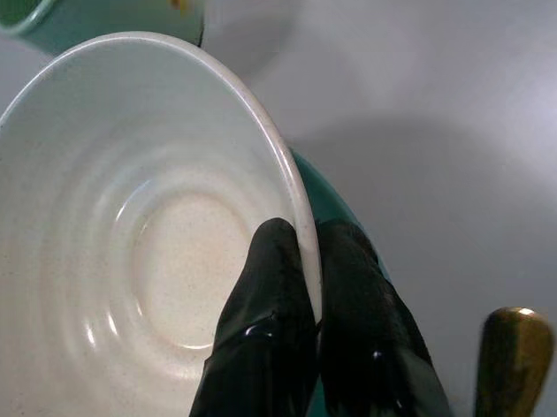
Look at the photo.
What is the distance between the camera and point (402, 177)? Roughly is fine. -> 17 centimetres
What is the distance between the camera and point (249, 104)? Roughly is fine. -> 8 centimetres
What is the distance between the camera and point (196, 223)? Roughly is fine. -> 15 centimetres
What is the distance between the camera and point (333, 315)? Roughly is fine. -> 6 centimetres
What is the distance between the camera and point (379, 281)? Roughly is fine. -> 7 centimetres
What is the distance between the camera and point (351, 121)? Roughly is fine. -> 19 centimetres
